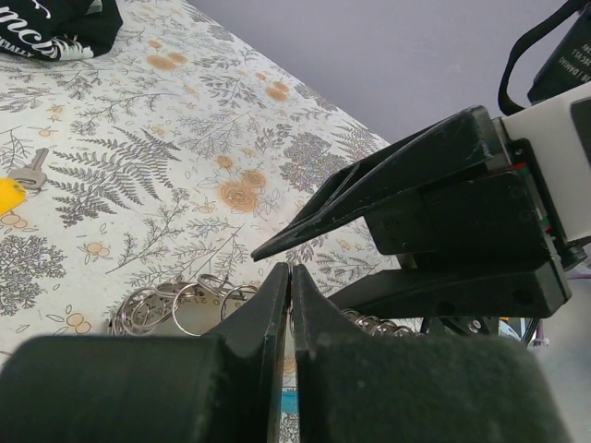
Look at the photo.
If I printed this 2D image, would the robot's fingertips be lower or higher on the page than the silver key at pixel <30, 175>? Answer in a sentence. In the 2D image, the robot's fingertips appear lower than the silver key at pixel <30, 175>.
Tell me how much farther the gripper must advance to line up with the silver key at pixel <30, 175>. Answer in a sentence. Counting only the direction the gripper points, the silver key at pixel <30, 175> is ahead of the jaw tips by 135 mm.
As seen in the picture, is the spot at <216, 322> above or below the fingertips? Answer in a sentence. The spot at <216, 322> appears below the fingertips in the picture.
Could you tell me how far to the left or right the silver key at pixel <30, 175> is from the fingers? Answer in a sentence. To line the gripper up with the silver key at pixel <30, 175>, it needs to move 213 mm to the left.
